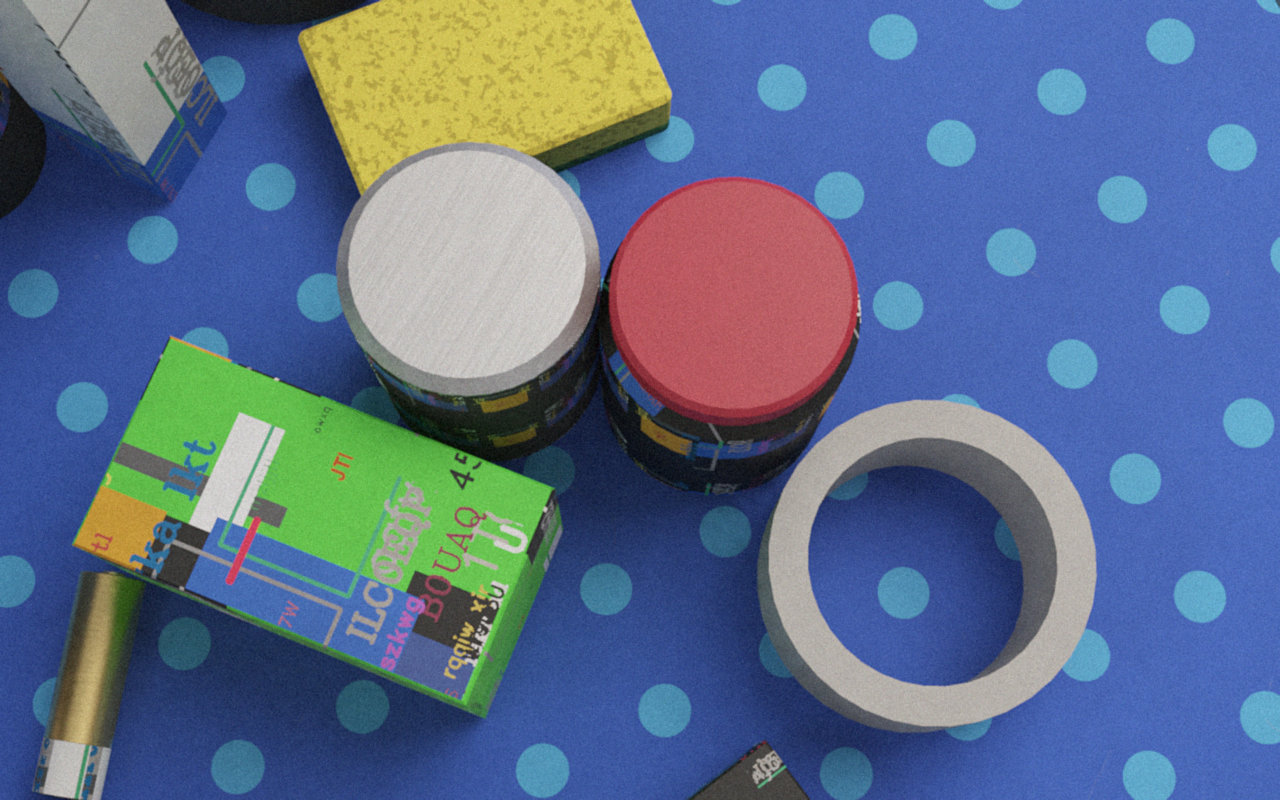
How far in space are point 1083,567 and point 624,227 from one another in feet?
0.629

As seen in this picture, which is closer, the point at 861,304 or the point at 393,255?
the point at 393,255

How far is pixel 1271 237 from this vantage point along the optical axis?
0.637m

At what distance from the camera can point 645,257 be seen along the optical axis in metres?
0.510

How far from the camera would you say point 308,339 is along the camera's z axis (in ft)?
2.052

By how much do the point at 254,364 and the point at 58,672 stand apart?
11.8 centimetres

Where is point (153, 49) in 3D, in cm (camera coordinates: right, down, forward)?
(-14.7, -10.6, 56.1)

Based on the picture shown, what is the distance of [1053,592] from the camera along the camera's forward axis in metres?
0.564

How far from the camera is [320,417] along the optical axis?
0.536 meters

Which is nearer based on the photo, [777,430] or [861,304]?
[777,430]

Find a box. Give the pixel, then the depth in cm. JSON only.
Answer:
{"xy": [325, 526], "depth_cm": 52.9}

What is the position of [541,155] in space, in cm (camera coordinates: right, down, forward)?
(-3.3, -8.1, 61.5)

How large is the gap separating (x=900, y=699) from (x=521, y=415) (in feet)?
0.463

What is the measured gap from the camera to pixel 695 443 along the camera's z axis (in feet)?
1.736

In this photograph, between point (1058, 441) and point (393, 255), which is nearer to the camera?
point (393, 255)

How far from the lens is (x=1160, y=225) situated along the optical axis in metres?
0.638

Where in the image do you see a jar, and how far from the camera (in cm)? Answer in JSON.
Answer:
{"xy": [725, 333], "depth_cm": 50.5}

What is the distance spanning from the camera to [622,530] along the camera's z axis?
61.3 centimetres

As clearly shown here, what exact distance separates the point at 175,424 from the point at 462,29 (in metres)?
0.172
